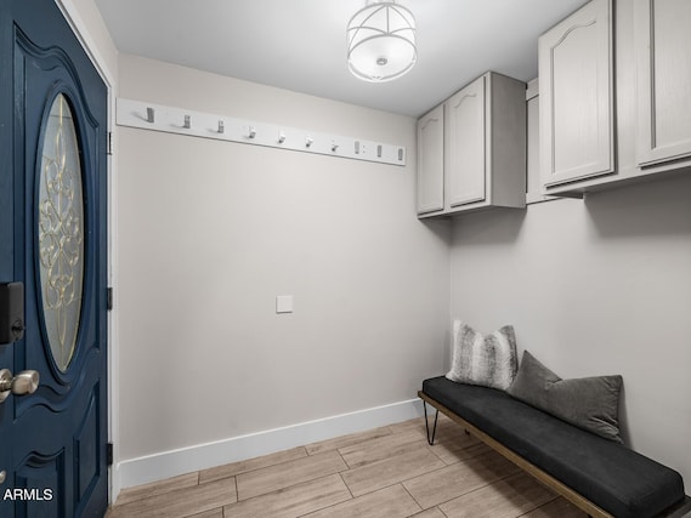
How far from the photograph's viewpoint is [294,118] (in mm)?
2267

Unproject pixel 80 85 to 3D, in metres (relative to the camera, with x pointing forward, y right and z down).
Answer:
(1.36, -1.14, -0.75)

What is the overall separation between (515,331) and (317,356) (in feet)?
4.77

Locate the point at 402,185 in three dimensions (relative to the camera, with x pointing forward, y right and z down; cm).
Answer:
(263, 50, -63)

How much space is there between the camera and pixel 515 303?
2.18m

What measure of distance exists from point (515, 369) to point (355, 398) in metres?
1.21

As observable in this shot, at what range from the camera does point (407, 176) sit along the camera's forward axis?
264 centimetres

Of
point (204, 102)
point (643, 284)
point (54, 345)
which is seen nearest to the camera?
point (54, 345)

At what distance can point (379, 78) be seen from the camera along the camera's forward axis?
1.41 metres

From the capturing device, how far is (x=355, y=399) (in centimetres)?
245

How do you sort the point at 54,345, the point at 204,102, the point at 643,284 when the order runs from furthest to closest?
the point at 204,102 → the point at 643,284 → the point at 54,345

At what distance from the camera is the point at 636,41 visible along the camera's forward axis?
123 centimetres

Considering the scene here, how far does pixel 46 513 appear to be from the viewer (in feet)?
3.51

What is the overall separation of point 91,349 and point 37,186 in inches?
33.2

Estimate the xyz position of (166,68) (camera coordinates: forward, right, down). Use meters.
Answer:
(1.96, -1.11, -1.19)

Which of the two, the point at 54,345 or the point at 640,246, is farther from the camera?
the point at 640,246

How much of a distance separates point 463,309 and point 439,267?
42 cm

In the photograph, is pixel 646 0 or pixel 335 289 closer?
pixel 646 0

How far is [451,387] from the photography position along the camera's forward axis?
7.03ft

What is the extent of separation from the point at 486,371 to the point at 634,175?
144 cm

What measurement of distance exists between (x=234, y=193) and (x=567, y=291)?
7.28 feet

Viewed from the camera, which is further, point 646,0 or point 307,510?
point 307,510

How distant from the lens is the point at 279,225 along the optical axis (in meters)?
2.22
